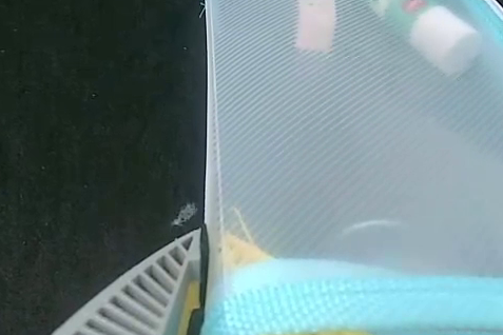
Can I get the width of the white cap at pixel (446,40), in centimetres? Answer in JSON.
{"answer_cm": 3.2}
Find the depth of the white cap at pixel (446,40). Answer in centimetres. Answer in JSON.
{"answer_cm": 21.8}
